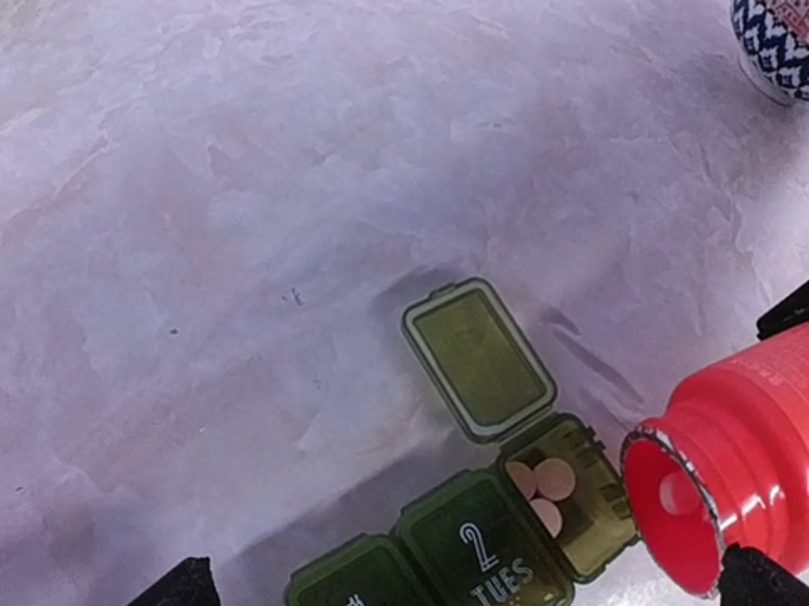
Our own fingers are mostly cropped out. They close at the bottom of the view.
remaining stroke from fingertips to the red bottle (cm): 1.3
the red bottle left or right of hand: right
